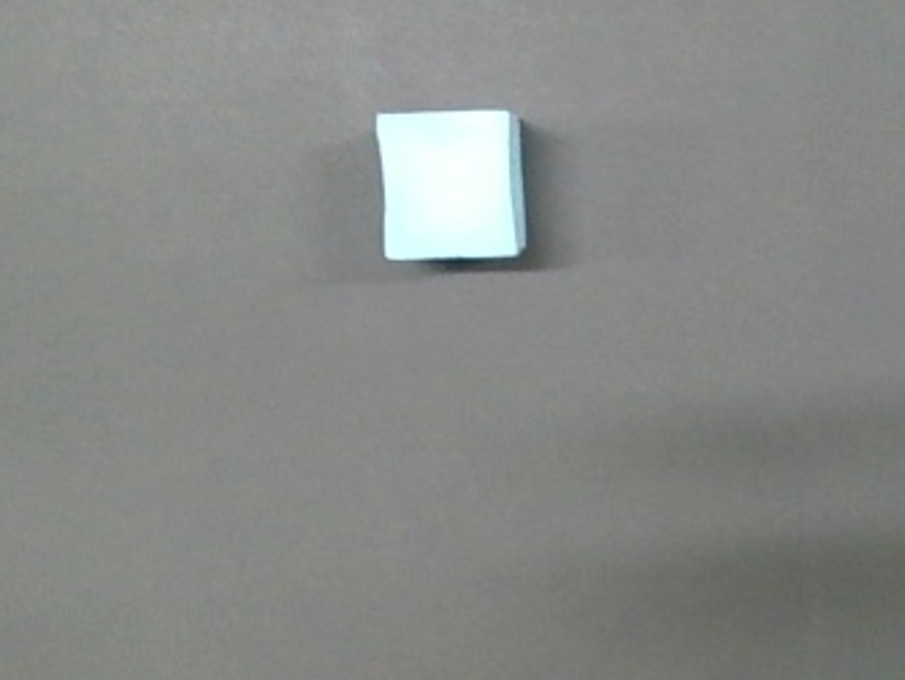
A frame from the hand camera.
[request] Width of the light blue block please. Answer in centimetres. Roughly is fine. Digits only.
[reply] 6
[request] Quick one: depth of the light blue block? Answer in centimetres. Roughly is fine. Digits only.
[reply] 46
